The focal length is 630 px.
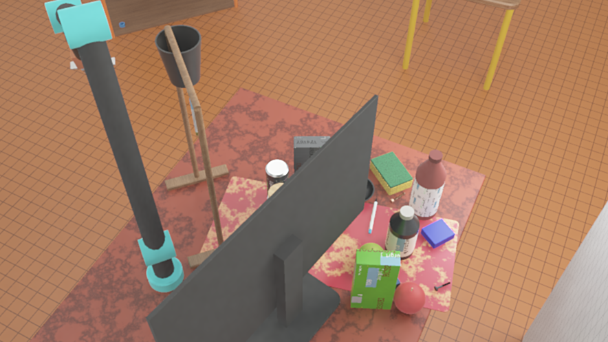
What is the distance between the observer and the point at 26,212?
7.886ft

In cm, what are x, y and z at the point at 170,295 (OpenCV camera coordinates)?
(-19.4, 18.1, 92.0)

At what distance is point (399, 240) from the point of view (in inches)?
55.30

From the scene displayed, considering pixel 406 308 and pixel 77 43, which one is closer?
pixel 77 43

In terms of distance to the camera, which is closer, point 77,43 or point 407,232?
point 77,43

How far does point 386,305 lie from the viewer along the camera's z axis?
4.492 ft

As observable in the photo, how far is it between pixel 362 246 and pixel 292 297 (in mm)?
234

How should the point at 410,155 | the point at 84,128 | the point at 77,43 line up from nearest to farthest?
the point at 77,43
the point at 410,155
the point at 84,128

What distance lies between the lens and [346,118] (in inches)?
107.65

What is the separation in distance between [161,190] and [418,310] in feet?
2.296

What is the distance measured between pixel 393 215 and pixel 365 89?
151.4 cm

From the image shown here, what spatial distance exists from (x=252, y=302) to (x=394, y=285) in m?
0.306

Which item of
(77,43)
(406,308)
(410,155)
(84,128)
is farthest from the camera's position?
(84,128)

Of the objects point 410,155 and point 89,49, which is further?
point 410,155

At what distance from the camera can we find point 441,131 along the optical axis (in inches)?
105.79

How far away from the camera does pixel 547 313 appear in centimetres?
177.2

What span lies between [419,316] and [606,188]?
1.484 m

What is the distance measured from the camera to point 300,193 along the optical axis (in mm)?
1116

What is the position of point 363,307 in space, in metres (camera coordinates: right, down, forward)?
(0.130, 0.298, 1.382)

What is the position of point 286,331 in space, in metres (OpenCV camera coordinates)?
(-0.037, 0.340, 1.340)

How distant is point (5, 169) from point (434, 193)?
6.083 ft

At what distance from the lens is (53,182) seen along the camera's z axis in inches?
98.45

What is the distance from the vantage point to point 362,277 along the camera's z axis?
4.218 ft
